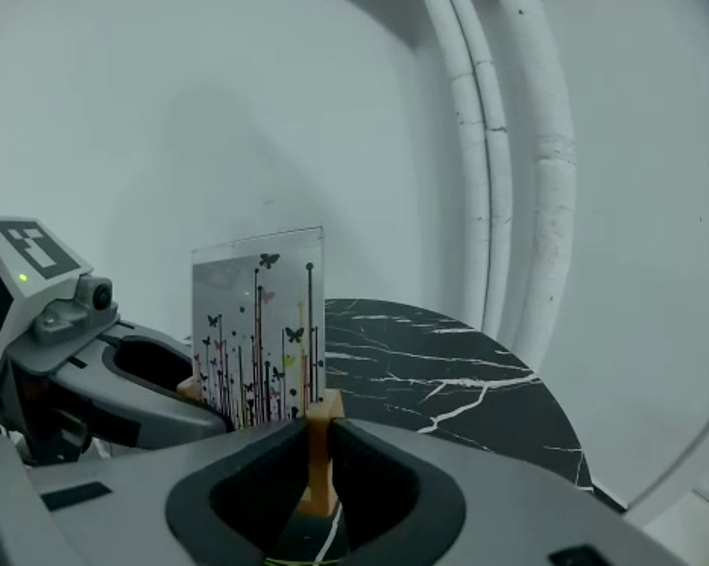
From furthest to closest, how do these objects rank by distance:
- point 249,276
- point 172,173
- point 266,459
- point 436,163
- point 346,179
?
1. point 436,163
2. point 346,179
3. point 172,173
4. point 249,276
5. point 266,459

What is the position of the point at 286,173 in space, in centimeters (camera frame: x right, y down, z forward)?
(-17.1, -28.9, 55.9)

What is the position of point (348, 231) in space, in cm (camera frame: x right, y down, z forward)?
(-1.7, -15.3, 67.8)

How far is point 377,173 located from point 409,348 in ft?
1.785

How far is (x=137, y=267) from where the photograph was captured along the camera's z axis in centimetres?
41.7

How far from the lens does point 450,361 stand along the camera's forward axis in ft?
1.055

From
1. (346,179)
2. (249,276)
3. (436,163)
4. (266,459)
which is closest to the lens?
(266,459)

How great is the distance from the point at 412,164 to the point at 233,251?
0.769m

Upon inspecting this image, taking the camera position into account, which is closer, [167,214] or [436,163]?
[167,214]

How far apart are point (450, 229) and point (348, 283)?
0.440m

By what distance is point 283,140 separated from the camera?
53.6cm

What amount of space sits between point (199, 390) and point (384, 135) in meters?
0.792

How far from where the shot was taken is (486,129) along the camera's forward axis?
0.426 metres

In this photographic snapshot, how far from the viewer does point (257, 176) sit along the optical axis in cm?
52.6

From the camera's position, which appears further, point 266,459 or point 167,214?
point 167,214

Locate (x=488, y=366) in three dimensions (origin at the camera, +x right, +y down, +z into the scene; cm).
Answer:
(19.6, 11.5, 29.8)

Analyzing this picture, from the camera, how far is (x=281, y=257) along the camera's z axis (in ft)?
0.380

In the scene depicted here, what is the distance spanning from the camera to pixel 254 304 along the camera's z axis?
0.113 meters

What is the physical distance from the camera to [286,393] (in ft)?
0.348

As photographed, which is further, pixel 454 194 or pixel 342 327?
pixel 454 194

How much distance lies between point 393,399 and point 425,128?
0.853m

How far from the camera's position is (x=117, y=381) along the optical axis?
69 millimetres

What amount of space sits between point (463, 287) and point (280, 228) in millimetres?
514
